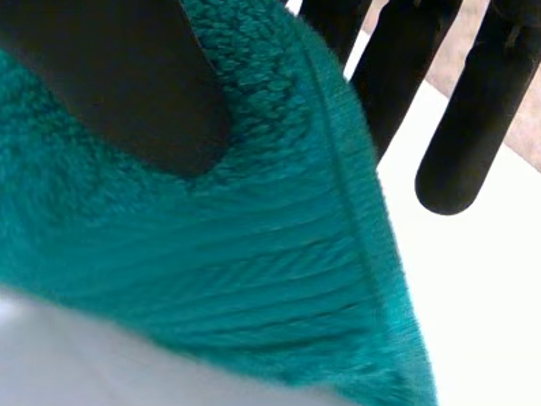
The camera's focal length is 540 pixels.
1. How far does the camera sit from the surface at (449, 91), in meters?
0.593 meters.
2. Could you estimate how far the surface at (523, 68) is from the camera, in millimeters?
About 122 millimeters from the camera.
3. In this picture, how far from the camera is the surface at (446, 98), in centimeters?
59.4 centimeters or so.
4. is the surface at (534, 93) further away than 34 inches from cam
No.
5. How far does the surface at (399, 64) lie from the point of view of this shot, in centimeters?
Roughly 13.7 centimeters.
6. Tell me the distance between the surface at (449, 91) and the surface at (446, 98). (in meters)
They're about 0.008 meters apart.
